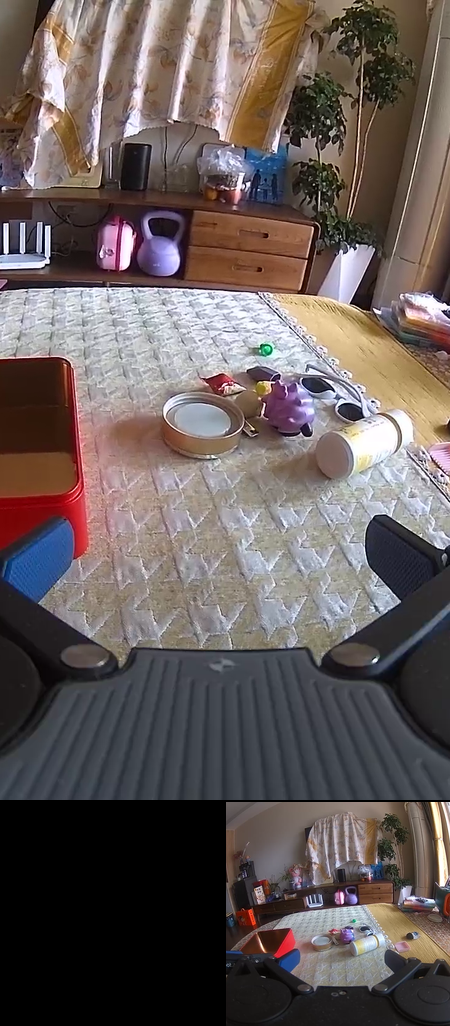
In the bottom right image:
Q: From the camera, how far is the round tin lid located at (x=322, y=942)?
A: Around 17.7 inches
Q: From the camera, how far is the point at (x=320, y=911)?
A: Around 31.2 inches
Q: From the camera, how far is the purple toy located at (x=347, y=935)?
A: Around 16.7 inches
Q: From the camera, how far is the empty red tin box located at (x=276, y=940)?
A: Around 19.7 inches
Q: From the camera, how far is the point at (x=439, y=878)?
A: Around 49.0 inches
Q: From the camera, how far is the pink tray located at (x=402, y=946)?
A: Around 14.8 inches
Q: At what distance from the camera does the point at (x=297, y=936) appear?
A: Around 21.5 inches
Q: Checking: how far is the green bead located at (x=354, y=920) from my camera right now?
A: Around 23.6 inches
